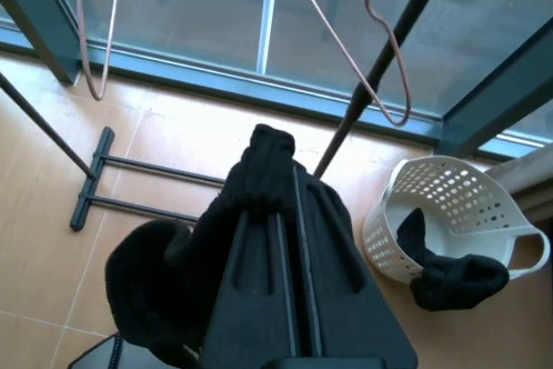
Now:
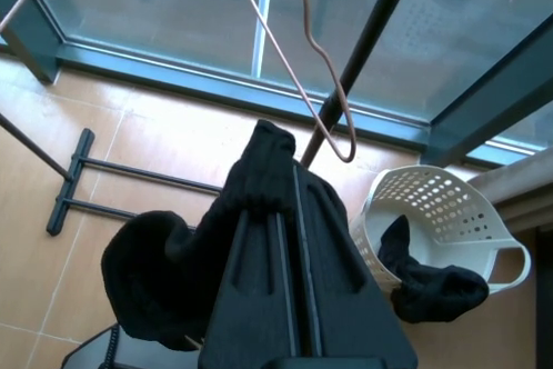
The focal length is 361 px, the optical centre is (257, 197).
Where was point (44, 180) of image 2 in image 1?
[67, 178]
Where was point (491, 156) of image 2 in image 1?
[503, 149]
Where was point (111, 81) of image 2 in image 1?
[129, 81]
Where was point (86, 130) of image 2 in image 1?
[106, 129]
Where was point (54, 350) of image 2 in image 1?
[80, 343]
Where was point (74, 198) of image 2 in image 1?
[96, 194]
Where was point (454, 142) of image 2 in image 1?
[466, 136]
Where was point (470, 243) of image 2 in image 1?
[487, 233]
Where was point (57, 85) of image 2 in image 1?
[77, 85]
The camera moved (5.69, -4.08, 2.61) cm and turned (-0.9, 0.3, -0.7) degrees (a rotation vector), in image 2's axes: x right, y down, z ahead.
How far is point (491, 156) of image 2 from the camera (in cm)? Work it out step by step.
Match in image 1: (503, 149)
Lens distortion: small
Corrected for the turn = (503, 149) rotated by (0.9, -0.3, 0.7) degrees = (501, 146)
Disparity in x = 501 − 491 = 10 px
Pixels from centre = 501 − 257 = 244 px
Depth = (focal length × move right − pixels from centre × move ahead) ÷ disparity = (361 × 5.69 − 244 × 2.61) ÷ 10 = (2054.09 − 636.84) ÷ 10 = 1417.25 ÷ 10 = 141.7 cm
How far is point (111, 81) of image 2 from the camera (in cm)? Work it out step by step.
Match in image 1: (129, 81)
Lens distortion: small
Corrected for the turn = (129, 81) rotated by (0.9, -0.3, 0.7) degrees = (128, 73)
Disparity in x = 128 − 111 = 17 px
Pixels from centre = 128 − 257 = -129 px
Depth = (focal length × move right − pixels from centre × move ahead) ÷ disparity = (361 × 5.69 − (-129) × 2.61) ÷ 17 = (2054.09 − (-336.69)) ÷ 17 = 2390.78 ÷ 17 = 140.6 cm
